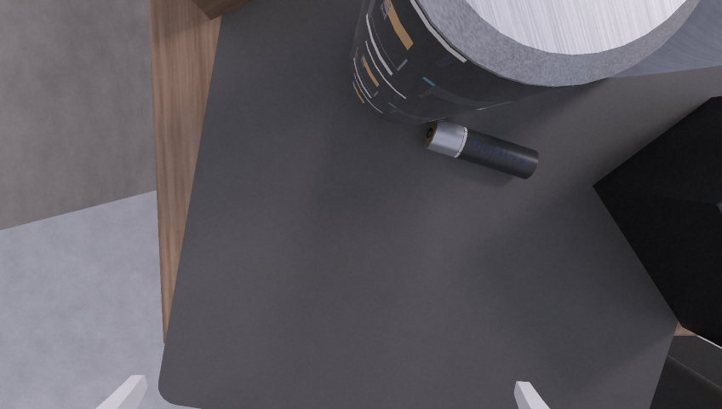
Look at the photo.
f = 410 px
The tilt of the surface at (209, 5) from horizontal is 90°.
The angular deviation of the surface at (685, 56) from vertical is 3°.
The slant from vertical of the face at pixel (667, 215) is 0°.
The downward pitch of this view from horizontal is 81°.
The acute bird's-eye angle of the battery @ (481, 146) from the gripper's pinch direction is 16°.
